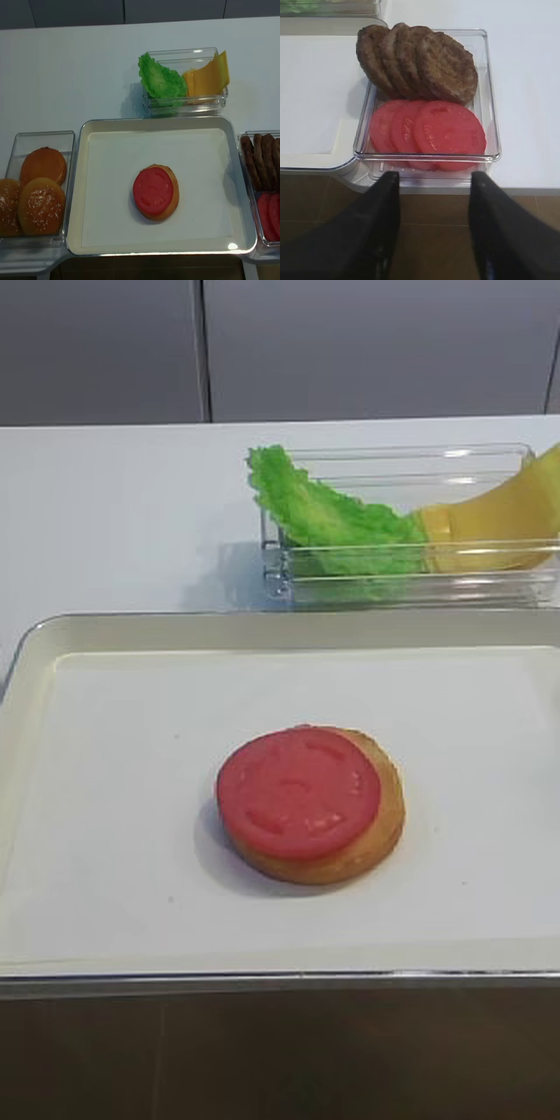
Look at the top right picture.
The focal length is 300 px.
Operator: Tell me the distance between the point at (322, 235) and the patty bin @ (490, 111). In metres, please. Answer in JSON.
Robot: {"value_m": 0.309}
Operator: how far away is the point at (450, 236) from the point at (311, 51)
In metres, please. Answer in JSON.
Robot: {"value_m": 0.824}
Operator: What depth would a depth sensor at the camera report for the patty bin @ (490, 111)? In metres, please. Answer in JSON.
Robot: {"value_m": 0.356}
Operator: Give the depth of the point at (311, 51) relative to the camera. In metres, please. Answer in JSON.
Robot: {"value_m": 0.433}
